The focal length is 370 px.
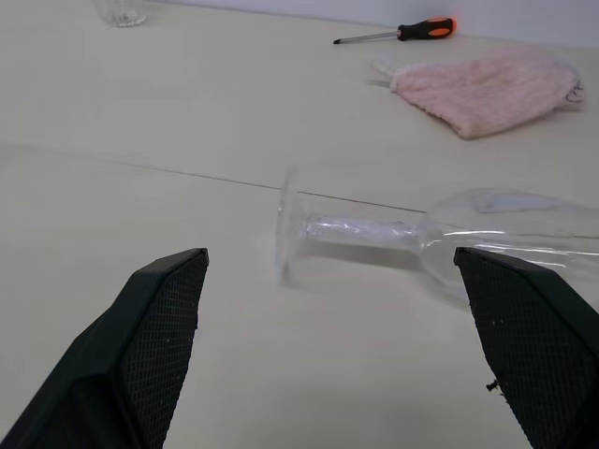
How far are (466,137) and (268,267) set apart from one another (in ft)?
0.782

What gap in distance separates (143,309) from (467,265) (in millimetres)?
79

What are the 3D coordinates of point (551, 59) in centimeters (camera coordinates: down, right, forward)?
(-18.2, 28.1, 39.4)

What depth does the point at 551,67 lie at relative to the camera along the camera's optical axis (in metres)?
0.380

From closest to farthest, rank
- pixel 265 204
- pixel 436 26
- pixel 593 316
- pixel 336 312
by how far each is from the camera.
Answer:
pixel 593 316 < pixel 336 312 < pixel 265 204 < pixel 436 26

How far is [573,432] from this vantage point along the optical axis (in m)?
0.061

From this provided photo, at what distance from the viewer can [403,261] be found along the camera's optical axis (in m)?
0.236

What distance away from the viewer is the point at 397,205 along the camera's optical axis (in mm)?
273

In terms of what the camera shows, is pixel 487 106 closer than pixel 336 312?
No

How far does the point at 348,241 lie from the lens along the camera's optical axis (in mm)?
247

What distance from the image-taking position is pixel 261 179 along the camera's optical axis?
298 mm

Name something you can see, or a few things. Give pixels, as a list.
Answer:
- wine glass (430, 235)

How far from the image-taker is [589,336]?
0.194 ft

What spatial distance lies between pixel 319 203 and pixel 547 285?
0.210m

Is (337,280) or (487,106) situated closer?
(337,280)

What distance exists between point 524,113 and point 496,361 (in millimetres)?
353

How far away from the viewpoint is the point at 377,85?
41.5 cm

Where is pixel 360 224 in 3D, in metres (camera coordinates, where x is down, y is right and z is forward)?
(-0.001, 0.046, 0.253)
